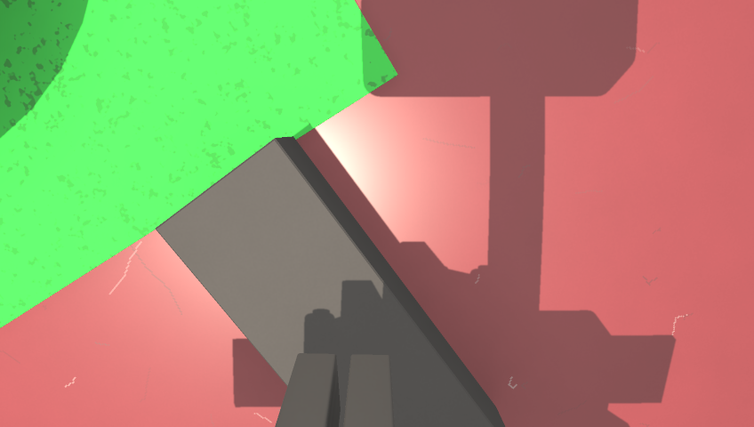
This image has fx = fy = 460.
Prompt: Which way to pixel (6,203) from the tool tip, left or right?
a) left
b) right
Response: a

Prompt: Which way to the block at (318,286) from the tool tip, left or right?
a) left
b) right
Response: a

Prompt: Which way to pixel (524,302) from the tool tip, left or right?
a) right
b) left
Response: a

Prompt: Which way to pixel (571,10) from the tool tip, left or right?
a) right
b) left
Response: a

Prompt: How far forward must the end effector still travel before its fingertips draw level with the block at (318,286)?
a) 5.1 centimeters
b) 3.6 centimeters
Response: b

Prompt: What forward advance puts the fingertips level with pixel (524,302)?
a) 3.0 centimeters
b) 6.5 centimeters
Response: b

